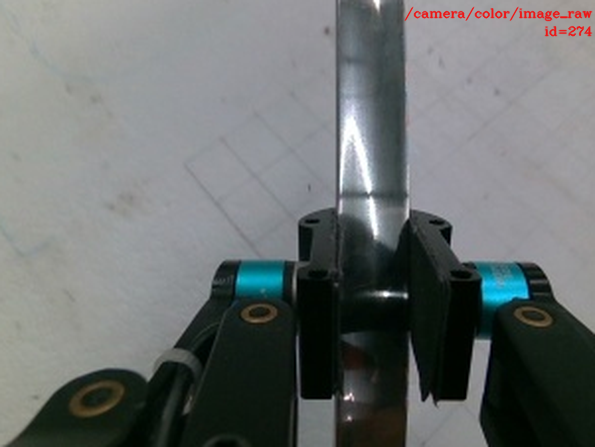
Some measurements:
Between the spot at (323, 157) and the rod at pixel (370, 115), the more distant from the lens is the spot at (323, 157).
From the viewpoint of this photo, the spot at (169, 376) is 2.5 in away.
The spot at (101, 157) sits 7.5 in from the camera.
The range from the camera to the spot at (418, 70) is 8.1 in.
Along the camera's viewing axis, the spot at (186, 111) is 7.8 in out.
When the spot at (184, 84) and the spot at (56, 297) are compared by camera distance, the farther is the spot at (184, 84).
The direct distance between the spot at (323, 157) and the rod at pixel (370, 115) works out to 3.5 in.
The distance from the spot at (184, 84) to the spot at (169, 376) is 6.6 in.
